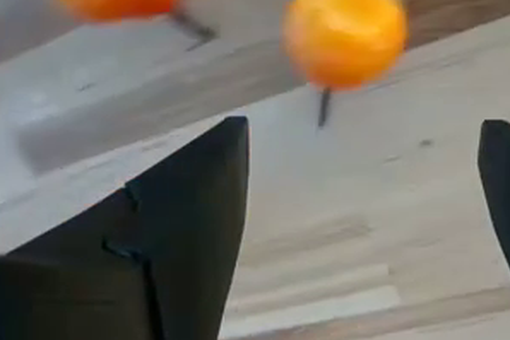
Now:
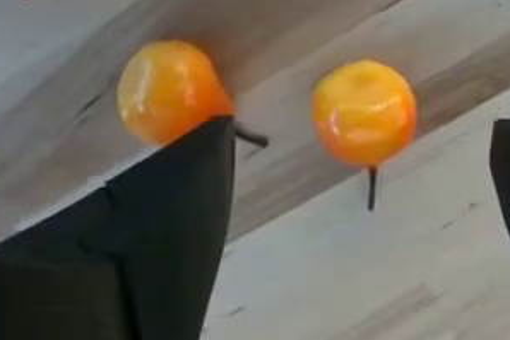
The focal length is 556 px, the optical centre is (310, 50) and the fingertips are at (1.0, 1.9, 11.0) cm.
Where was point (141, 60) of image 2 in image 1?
out of view
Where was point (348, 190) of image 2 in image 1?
[297, 100]
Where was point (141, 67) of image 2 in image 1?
out of view
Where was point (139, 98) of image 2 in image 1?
out of view
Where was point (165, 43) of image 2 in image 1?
out of view
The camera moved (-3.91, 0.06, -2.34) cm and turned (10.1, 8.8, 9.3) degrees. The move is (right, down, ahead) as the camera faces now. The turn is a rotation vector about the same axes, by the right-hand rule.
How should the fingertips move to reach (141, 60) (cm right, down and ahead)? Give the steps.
In image 1: out of view, so can't triangulate
Estimated depth ≈ 16.4 cm
Right of the camera = (x − centre x) × depth ÷ focal length = (141 − 310) × 16.4 ÷ 556 = -5.0 cm
Down from the camera = (y − centre y) × depth ÷ focal length = (60 − 50) × 16.4 ÷ 556 = 0.3 cm
Offset = (right, down, depth) − fingertips = (-5.0, 0.3, 16.4) − (1.0, 1.9, 11.0) = (-6.0, -1.6, 5.4) cm
Is that point where the fingertips would close? no
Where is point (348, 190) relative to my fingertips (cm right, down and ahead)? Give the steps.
In image 1: (297, 100)
Lens distortion: small
With the camera's turn undone = (297, 100) rotated by (-10.1, -8.8, -9.3) degrees = (226, 211)
Disparity in x = 226 − 348 = -122 px
Pixels from centre = 226 − 310 = -84 px
Depth = (focal length × move right − pixels from centre × move ahead) ÷ disparity = (556 × (-3.91) − (-84) × (-2.34)) ÷ (-122) = (-2173.96 − 196.56) ÷ (-122) = -2370.52 ÷ (-122) = 19.4 cm
Right of the camera = (x − centre x) × depth ÷ focal length = (348 − 310) × 19.4 ÷ 556 = 1.3 cm
Down from the camera = (y − centre y) × depth ÷ focal length = (190 − 50) × 19.4 ÷ 556 = 4.9 cm
Offset = (right, down, depth) − fingertips = (1.3, 4.9, 19.4) − (1.0, 1.9, 11.0) = (0.3, 3.0, 8.4) cm
Is that point where the fingertips would close? no
